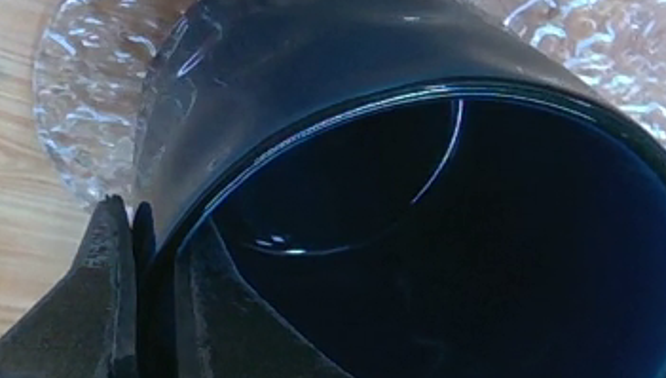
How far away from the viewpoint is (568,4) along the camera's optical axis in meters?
0.211

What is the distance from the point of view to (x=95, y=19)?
184 millimetres

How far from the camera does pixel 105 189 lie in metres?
0.221

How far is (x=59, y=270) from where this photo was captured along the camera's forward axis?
9.46 inches

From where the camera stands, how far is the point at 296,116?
0.370 feet

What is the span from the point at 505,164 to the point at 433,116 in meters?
0.022

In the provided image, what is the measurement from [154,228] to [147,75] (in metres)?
0.085

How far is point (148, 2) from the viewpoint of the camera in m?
0.184

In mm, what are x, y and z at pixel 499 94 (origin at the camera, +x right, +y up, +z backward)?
(22, 13, -116)

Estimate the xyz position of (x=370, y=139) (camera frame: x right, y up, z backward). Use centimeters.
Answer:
(0.8, 1.2, -19.8)

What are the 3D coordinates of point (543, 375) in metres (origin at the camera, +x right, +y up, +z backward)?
(0.037, -0.034, -0.166)

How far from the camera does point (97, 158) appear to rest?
21.2cm

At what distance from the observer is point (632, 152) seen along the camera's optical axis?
13.1cm

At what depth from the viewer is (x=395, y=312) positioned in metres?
0.189

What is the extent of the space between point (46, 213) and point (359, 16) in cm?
12.2

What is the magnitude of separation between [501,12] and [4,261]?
0.505ft
